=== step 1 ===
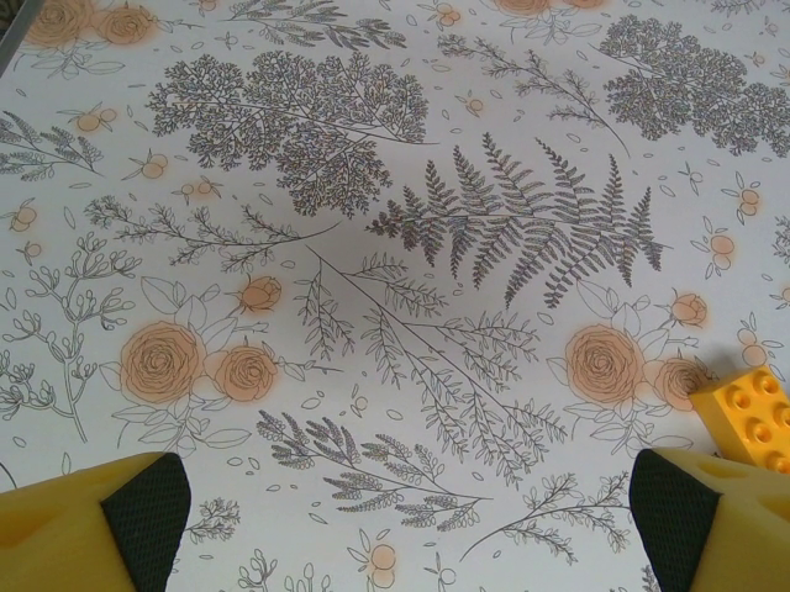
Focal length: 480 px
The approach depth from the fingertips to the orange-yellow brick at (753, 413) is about 10.3cm.
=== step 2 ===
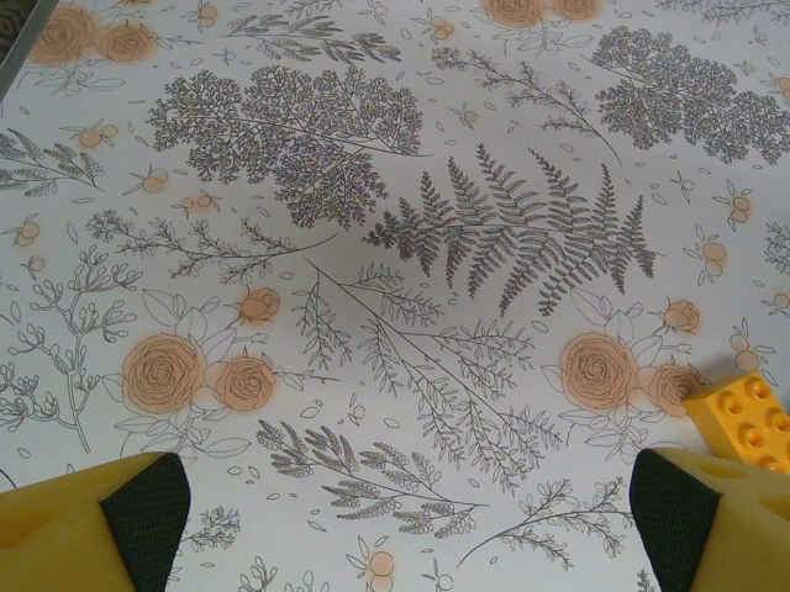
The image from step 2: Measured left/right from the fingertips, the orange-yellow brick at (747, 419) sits 15.8cm right.
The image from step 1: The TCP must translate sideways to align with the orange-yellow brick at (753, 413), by 15.9cm right.
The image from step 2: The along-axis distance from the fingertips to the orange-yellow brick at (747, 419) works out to 10.4cm.
